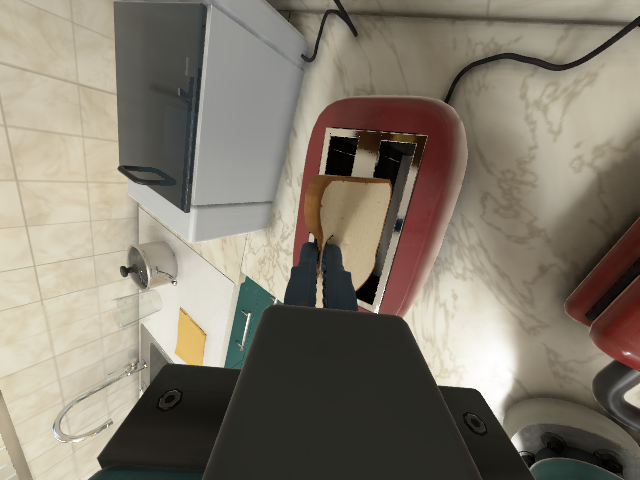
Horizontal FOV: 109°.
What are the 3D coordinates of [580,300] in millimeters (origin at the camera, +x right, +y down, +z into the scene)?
(310, 72, 274)

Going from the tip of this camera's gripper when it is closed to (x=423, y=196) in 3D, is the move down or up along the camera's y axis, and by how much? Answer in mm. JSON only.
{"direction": "up", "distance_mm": 49}

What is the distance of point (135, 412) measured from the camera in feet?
0.153

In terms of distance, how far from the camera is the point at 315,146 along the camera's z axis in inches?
10.15

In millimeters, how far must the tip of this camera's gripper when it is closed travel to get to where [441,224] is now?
145

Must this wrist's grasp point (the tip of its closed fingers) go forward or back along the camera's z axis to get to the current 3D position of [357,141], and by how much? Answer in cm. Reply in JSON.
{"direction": "forward", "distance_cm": 8.4}

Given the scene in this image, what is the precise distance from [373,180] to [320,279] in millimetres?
87

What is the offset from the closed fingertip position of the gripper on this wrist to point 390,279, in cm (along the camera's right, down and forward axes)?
(7.3, 3.1, 7.1)

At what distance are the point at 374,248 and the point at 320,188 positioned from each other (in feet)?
0.346

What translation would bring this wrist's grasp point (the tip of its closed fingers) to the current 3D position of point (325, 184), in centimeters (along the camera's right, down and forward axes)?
(0.3, -4.4, -2.6)

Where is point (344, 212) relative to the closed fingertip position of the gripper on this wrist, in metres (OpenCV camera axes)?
(0.017, -0.029, -0.006)

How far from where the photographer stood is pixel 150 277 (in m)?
0.794

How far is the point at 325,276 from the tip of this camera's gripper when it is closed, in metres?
0.039

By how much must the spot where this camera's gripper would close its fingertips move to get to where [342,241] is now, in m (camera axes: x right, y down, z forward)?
(0.017, -0.009, 0.006)

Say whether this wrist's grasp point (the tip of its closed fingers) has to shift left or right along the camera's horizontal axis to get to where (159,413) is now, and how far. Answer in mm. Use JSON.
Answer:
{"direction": "left", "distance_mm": 33}

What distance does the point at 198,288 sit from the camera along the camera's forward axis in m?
0.821

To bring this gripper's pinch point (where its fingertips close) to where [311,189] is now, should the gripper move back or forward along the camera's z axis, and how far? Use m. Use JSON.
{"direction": "back", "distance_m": 0.022}

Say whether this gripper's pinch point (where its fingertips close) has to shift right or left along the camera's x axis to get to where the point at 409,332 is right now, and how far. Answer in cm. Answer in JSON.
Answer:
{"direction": "right", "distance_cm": 1.7}

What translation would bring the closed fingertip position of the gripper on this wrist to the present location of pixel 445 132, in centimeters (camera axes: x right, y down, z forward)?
(10.4, -9.9, 2.3)
